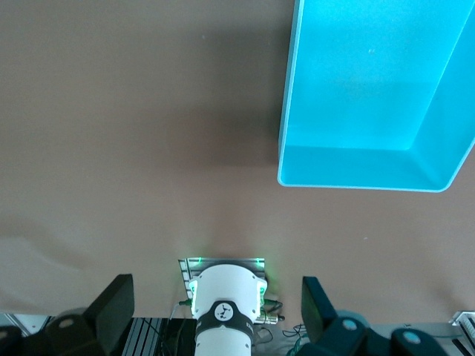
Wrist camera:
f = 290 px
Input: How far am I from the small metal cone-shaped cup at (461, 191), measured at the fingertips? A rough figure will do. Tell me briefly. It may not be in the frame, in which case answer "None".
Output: None
